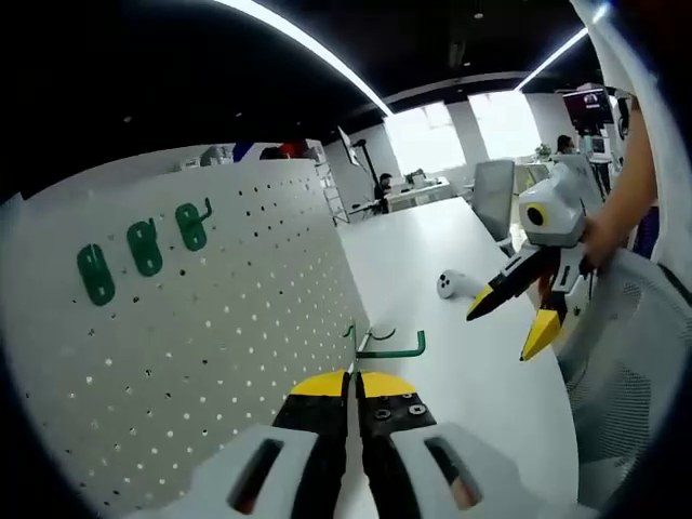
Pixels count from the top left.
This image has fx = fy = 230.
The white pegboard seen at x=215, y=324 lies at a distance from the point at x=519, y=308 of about 0.493 meters.
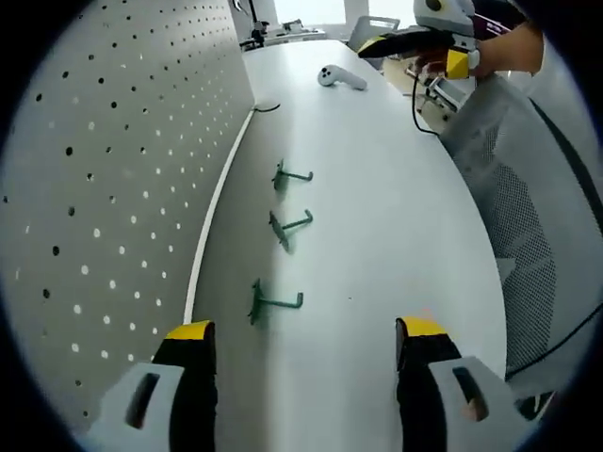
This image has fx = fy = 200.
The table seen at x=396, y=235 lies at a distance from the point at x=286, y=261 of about 0.115 meters.
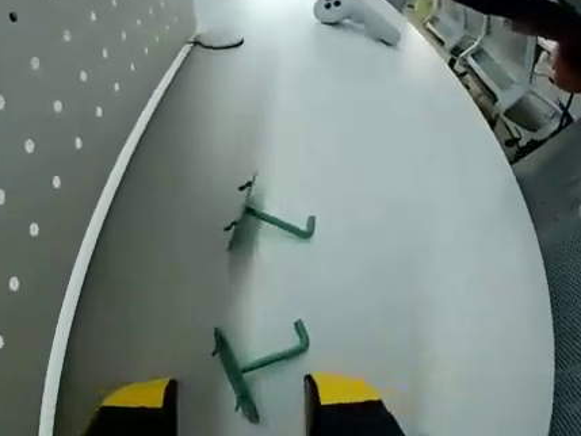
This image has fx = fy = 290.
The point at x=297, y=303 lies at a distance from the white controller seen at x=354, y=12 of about 0.392 meters.
